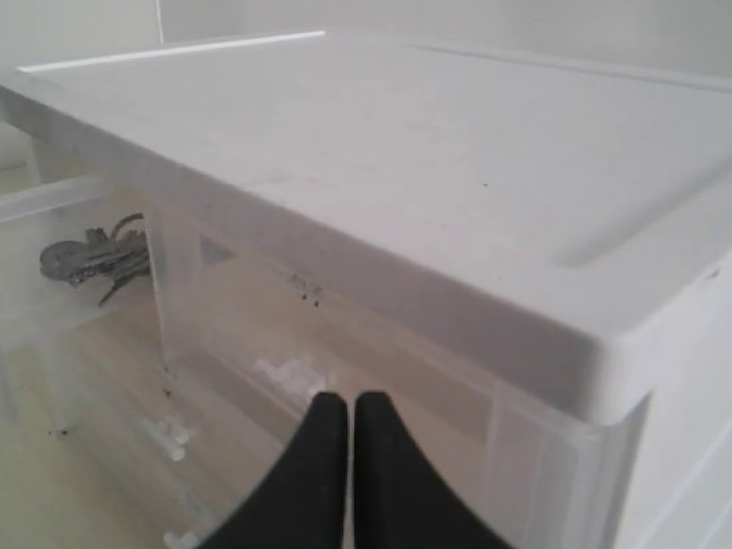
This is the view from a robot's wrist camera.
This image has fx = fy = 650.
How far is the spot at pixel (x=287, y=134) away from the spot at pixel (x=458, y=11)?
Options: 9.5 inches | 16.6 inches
16.6 inches
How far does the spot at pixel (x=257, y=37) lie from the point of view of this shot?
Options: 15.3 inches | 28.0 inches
15.3 inches
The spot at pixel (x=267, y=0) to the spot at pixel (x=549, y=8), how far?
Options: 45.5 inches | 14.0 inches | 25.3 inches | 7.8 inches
14.0 inches
